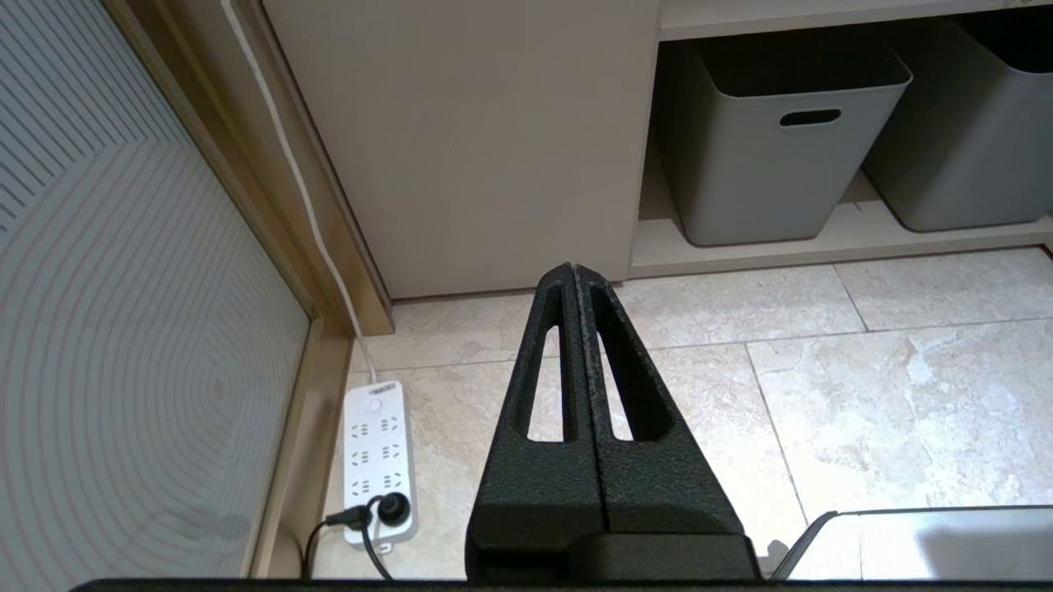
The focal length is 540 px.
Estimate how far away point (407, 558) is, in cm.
69.6
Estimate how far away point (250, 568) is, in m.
0.591
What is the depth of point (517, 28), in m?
0.573
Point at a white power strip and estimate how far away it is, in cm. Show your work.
Location: (378, 449)
Edge pixels: (369, 385), (385, 552)
Apparent span = √((385 − 369)² + (552 − 385)²) = 168 px
True span ≈ 24.0 cm
Depth = focal length × true span / apparent span = 540 × 24.0 / 168 = 77.1 cm
